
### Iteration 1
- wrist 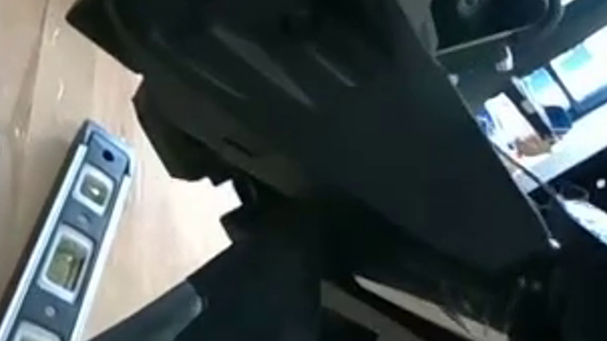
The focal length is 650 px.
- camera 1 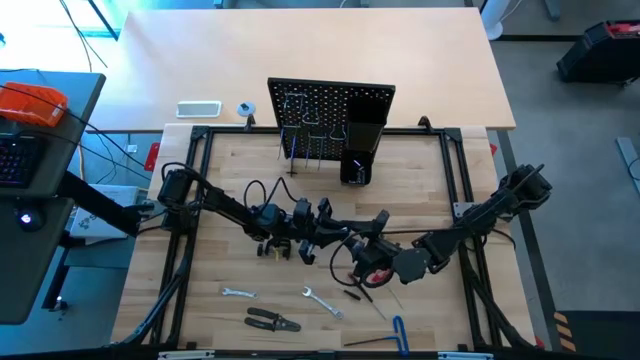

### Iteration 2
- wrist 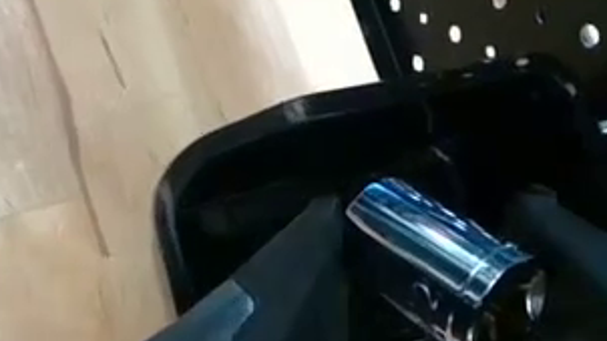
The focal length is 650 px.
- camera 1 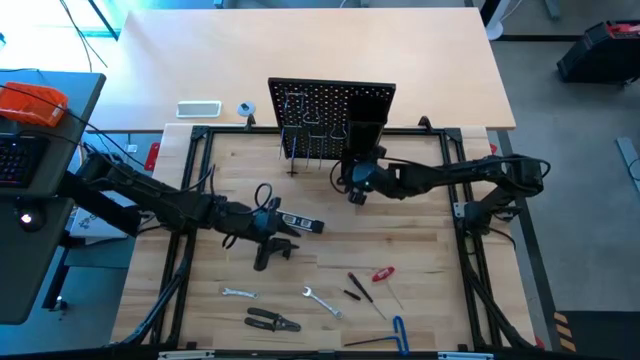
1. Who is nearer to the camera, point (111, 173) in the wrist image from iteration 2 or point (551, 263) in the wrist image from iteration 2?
point (551, 263) in the wrist image from iteration 2
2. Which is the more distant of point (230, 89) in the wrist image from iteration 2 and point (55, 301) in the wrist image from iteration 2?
point (230, 89) in the wrist image from iteration 2
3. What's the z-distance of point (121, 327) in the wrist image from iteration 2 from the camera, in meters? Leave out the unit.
0.207
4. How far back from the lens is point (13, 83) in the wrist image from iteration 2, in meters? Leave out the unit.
0.214
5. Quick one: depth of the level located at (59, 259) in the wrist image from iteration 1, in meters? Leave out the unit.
0.370
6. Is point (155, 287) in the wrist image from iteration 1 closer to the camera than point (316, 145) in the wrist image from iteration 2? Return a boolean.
false
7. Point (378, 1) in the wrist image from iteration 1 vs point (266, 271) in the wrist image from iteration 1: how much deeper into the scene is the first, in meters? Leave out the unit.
0.026
